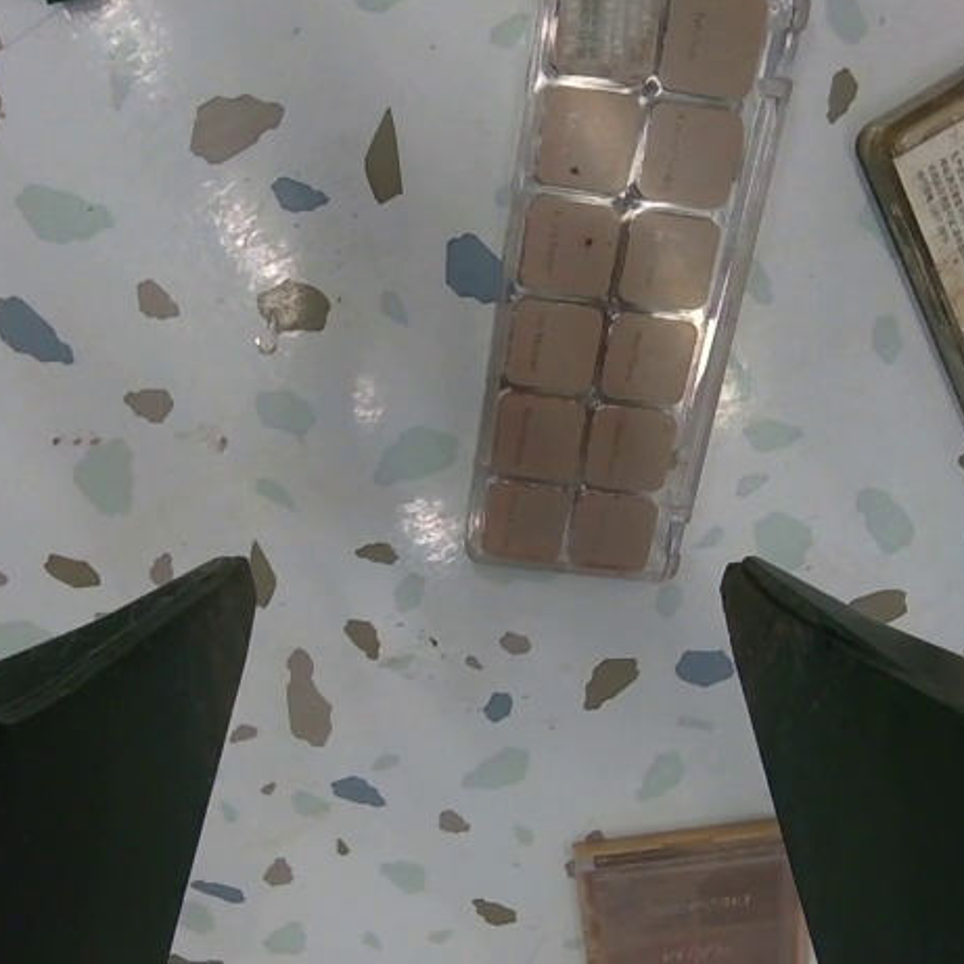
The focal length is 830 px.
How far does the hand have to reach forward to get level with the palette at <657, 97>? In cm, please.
About 7.9 cm.

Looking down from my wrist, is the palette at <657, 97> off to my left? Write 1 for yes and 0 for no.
0

